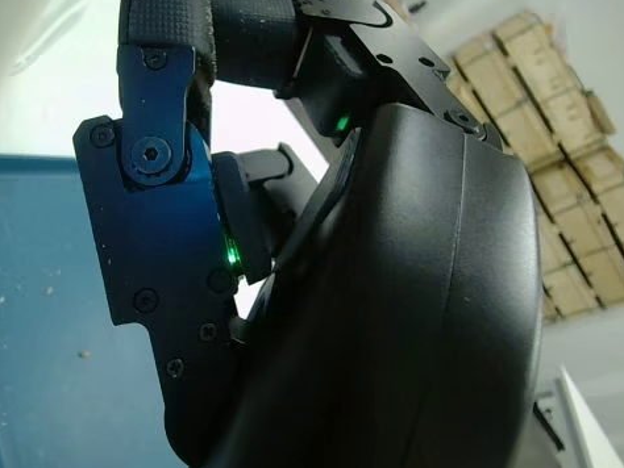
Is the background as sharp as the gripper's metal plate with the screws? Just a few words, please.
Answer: No, the background is blurrier.
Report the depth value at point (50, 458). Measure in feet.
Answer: 0.6ft
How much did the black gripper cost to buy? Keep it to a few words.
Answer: Can't tell from the photo.
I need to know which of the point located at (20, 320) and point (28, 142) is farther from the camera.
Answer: point (28, 142)
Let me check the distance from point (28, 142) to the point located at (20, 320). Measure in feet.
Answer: 0.4ft
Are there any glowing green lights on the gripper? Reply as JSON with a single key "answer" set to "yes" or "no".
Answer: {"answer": "yes"}
